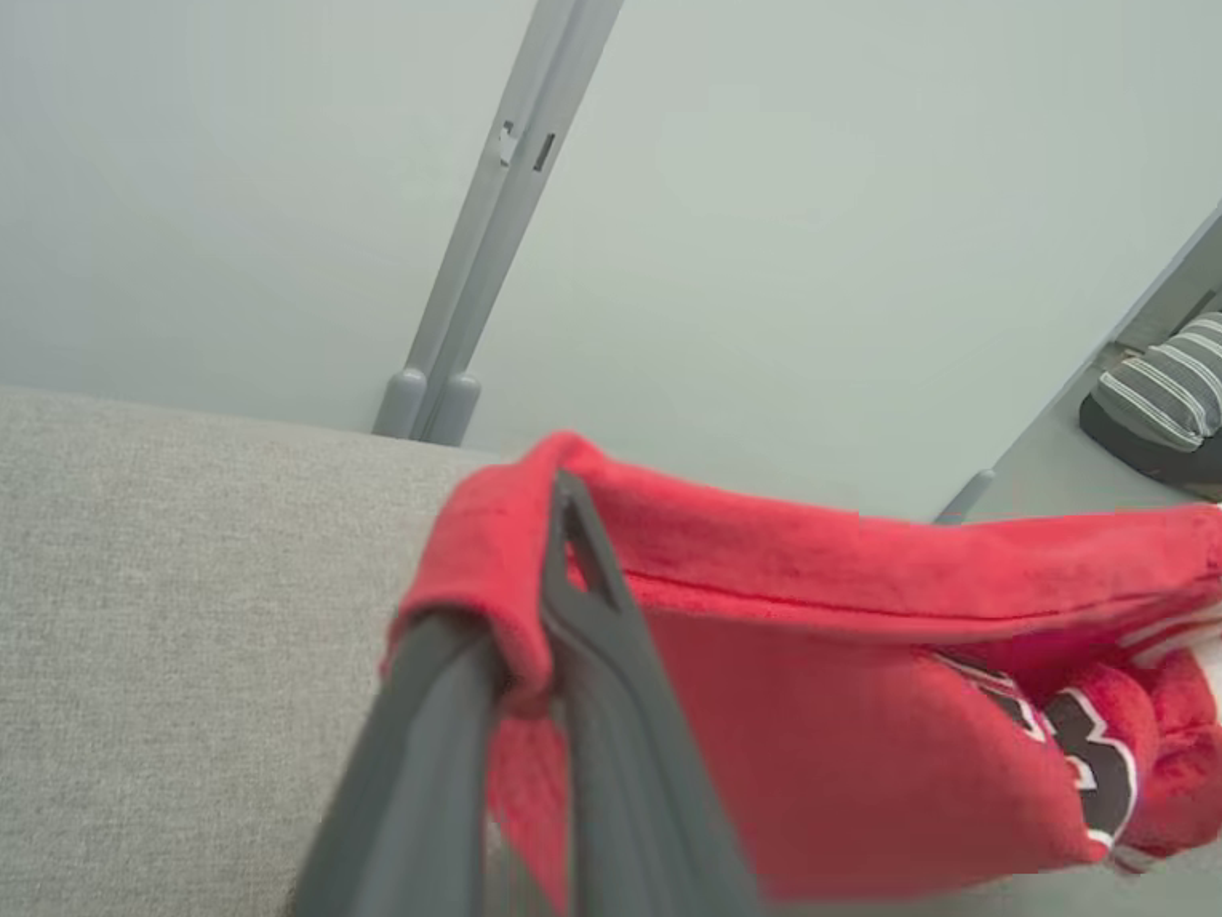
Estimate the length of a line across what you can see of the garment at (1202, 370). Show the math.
Real span ≈ 36.9 cm
Edges: (1198, 443), (1206, 316)
Span in pixels = √((1206 − 1198)² + (443 − 316)²) = 127 px
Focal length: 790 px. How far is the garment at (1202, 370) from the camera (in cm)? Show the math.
Distance from the camera = focal length × real span ÷ span in pixels = 790 × 36.9 ÷ 127 = 229.5 cm
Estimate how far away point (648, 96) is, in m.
0.64
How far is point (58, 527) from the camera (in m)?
0.30
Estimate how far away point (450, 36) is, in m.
0.56
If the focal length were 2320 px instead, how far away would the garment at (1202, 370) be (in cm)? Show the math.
Distance from the camera = focal length × real span ÷ span in pixels = 2320 × 36.9 ÷ 127 = 674.1 cm
